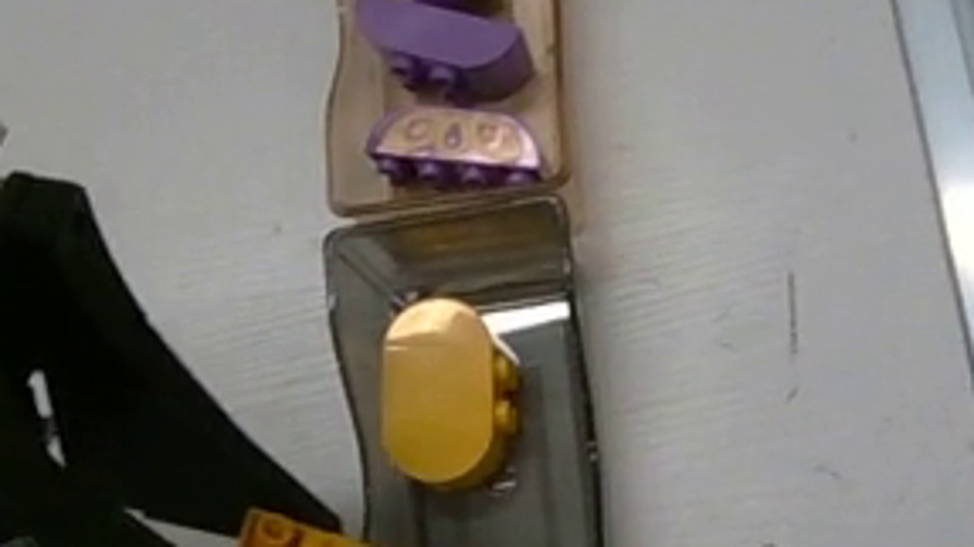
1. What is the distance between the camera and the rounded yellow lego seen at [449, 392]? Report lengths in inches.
Its depth is about 17.6 in.
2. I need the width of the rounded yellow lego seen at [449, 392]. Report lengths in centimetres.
I'd put it at 5.0 cm.
